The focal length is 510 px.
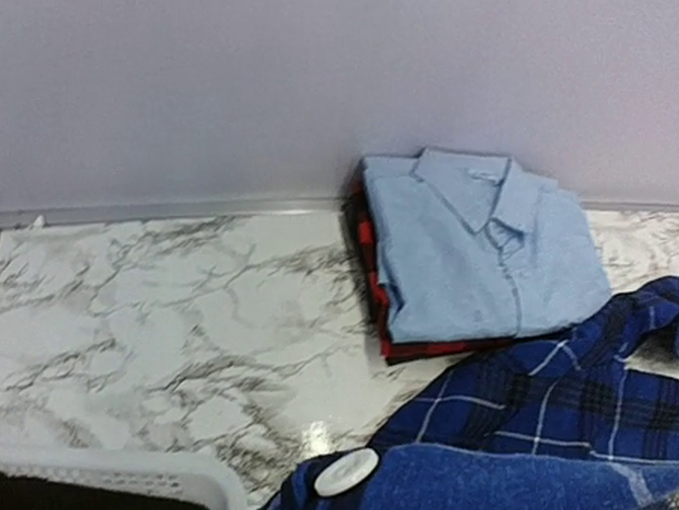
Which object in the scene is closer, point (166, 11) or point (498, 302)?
point (166, 11)

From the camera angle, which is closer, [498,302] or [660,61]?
[498,302]

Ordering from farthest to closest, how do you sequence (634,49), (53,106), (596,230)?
1. (596,230)
2. (634,49)
3. (53,106)

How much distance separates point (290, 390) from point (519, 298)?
23.8cm

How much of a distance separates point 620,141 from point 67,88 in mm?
684

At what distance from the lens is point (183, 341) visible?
0.484 metres

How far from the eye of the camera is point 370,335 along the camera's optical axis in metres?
0.520

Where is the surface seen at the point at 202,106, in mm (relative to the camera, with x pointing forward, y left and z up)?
(494, 138, 153)

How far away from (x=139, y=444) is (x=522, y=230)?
438mm

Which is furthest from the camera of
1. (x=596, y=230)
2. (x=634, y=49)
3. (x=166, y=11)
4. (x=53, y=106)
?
(x=596, y=230)

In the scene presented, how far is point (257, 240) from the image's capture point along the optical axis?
0.572m

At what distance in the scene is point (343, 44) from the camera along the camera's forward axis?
46.5 cm

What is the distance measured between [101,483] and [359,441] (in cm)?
23.3

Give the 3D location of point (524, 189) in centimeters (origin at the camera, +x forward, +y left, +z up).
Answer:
(56.5, -21.5, 7.7)

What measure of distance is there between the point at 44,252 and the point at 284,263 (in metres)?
0.282

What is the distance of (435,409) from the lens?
0.447 m

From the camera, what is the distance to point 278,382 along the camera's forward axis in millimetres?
474

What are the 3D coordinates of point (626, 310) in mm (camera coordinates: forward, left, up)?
(477, -303, -55)

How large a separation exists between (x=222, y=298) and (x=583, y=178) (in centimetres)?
52.2

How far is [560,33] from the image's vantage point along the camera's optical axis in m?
0.479

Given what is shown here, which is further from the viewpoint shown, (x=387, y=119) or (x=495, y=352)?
(x=387, y=119)

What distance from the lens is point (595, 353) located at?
0.463 meters

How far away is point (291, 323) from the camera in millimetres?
515
